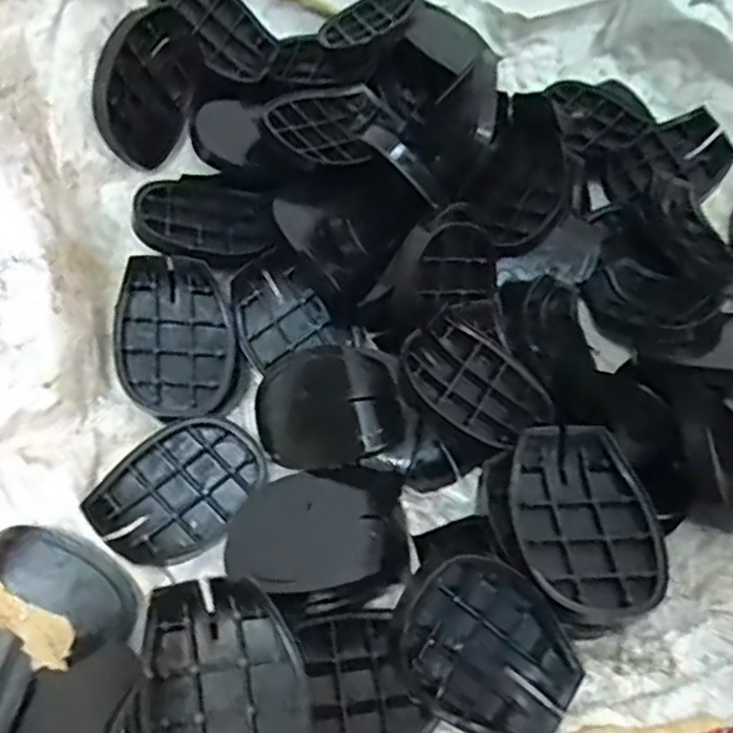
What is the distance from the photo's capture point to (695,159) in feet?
2.383

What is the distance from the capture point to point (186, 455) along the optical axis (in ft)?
1.774

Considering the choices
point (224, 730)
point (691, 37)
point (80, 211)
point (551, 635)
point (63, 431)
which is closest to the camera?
point (224, 730)

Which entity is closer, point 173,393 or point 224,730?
point 224,730

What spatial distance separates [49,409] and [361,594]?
10.45 inches

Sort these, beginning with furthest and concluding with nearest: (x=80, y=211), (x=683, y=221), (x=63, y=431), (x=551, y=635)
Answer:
(x=683, y=221)
(x=80, y=211)
(x=63, y=431)
(x=551, y=635)

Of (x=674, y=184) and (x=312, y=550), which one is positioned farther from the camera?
(x=674, y=184)

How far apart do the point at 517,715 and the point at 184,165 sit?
0.529 meters

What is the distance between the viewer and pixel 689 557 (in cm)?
50.1

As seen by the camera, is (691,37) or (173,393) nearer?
(173,393)

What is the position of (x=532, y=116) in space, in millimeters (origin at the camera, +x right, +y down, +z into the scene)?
(142, -214, 608)

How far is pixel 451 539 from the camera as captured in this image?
0.483 meters

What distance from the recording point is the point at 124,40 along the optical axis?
23.56 inches

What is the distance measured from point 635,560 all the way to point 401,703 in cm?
16.9

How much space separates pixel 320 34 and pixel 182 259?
308mm

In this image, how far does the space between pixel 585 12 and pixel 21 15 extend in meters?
0.610

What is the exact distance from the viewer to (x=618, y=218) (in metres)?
0.681

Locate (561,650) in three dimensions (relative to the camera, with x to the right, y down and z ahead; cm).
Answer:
(11.8, 17.2, 43.0)

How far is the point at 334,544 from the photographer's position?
48.0cm

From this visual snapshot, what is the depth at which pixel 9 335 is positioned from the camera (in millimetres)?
505

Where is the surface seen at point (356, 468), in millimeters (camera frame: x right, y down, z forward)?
(-7, 75, 523)

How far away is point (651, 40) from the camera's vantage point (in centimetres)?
80.6

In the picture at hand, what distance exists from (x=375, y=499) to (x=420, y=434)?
0.196 feet
